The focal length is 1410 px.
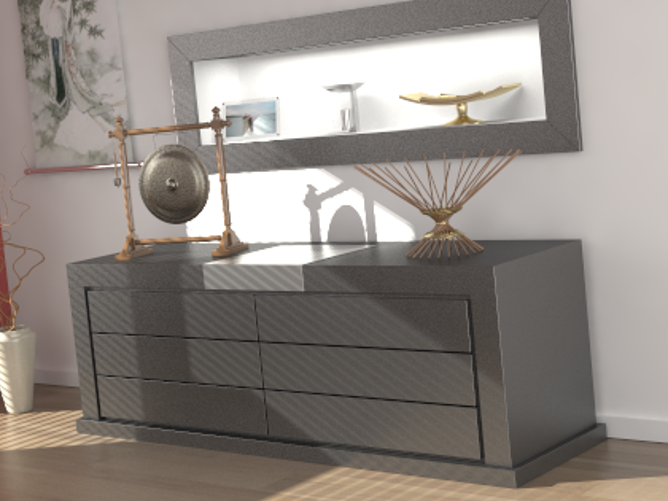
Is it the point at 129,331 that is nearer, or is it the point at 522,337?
the point at 522,337

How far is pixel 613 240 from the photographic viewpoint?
14.1ft

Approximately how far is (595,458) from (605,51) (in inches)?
46.0

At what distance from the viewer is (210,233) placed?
17.1 feet

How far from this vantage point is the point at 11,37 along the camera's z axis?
571 cm

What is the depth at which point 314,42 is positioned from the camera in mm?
4784

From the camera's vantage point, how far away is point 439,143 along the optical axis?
4557mm

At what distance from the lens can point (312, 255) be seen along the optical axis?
4468 millimetres

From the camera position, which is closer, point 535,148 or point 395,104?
point 535,148

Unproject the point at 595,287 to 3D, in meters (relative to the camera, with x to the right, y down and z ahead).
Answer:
(0.77, 0.11, 4.34)

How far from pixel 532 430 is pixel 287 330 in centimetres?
79

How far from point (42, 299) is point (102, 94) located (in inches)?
38.4

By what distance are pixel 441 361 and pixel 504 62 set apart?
1160 millimetres

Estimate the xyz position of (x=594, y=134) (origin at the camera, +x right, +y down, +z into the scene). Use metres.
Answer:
(0.75, -0.34, 4.26)

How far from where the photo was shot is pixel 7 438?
4.97 meters

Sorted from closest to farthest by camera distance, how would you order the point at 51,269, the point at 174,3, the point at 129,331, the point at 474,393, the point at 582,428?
1. the point at 474,393
2. the point at 582,428
3. the point at 129,331
4. the point at 174,3
5. the point at 51,269

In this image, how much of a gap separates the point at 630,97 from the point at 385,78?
1.04 meters

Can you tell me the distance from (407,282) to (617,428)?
2.69 ft

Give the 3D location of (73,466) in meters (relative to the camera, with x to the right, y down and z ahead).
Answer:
(-0.84, 0.70, 4.50)

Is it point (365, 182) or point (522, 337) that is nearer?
point (522, 337)

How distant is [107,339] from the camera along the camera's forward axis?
190 inches

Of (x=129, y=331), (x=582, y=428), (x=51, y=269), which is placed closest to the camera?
(x=582, y=428)

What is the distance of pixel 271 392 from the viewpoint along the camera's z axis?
4415 mm
